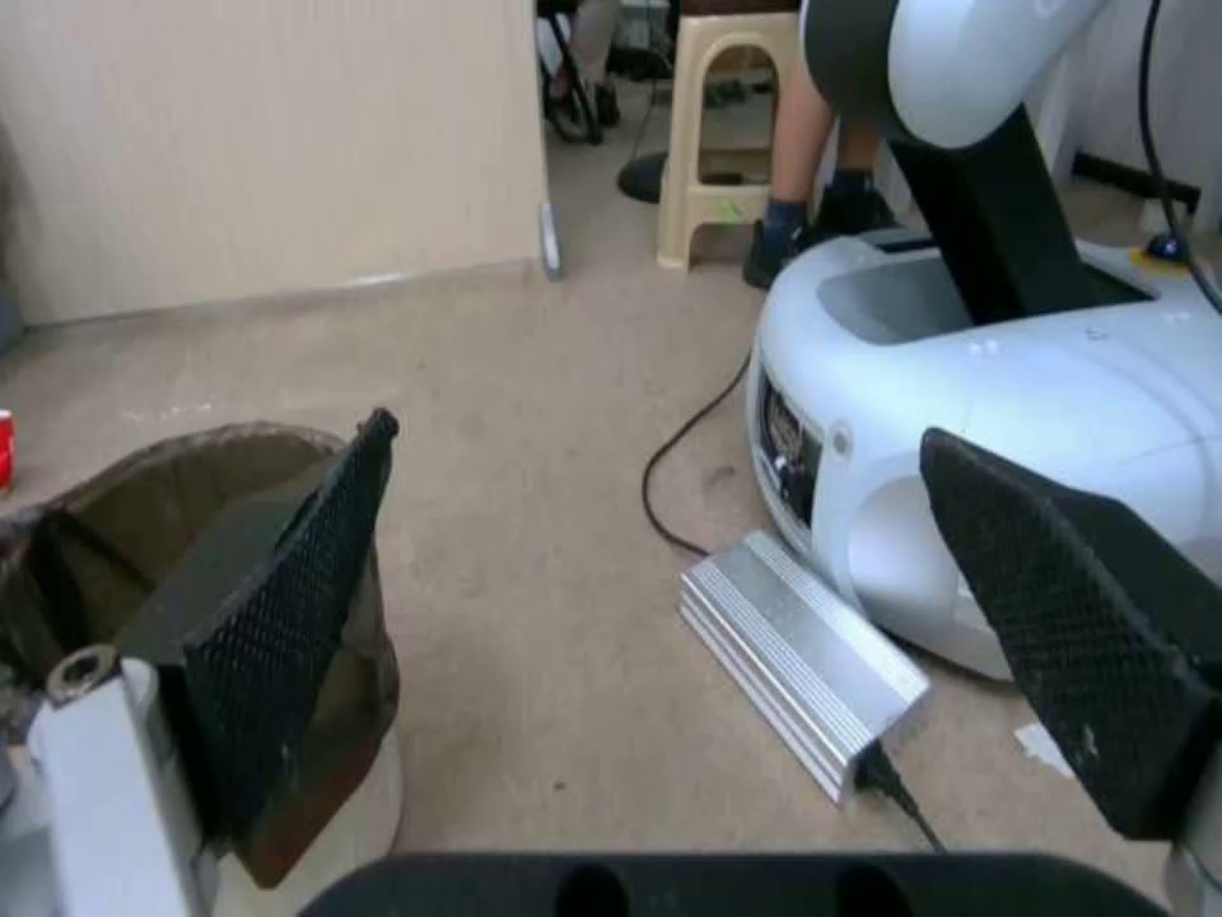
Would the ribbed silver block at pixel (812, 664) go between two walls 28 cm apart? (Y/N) Y
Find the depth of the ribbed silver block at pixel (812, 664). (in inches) Roughly 24.0 in.
